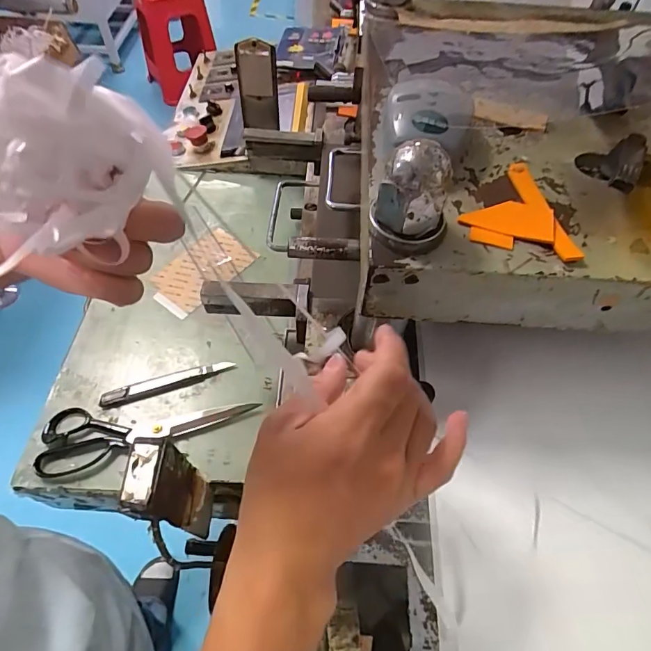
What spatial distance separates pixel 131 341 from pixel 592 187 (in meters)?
0.552

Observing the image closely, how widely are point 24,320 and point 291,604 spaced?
1740mm

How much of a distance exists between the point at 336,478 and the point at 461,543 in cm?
18.9

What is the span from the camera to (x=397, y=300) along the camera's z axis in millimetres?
310

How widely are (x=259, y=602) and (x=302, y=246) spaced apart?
0.276m

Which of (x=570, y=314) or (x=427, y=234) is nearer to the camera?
(x=427, y=234)

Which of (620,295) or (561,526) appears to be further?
(561,526)

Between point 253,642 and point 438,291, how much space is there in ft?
0.743

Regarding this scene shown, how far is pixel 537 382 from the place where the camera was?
407mm

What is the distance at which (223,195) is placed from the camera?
0.792 meters

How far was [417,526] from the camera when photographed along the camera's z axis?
0.342 meters

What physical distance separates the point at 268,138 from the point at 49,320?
133.6 cm

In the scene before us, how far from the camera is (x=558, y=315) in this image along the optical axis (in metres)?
0.317

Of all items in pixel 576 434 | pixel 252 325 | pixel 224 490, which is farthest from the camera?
pixel 252 325

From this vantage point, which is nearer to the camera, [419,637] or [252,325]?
[419,637]

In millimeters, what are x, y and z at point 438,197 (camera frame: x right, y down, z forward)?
(68, -77, 259)

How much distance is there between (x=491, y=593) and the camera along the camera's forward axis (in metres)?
0.318

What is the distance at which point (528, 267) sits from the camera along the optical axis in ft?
0.939

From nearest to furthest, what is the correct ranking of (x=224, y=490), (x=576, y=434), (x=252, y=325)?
(x=576, y=434) < (x=224, y=490) < (x=252, y=325)

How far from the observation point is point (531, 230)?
29.9 cm

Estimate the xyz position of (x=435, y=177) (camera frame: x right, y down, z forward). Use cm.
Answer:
(6.4, -8.7, 25.1)

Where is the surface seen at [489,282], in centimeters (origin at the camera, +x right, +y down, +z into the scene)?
(11.1, -2.9, 29.1)

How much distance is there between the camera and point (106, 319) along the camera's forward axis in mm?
607
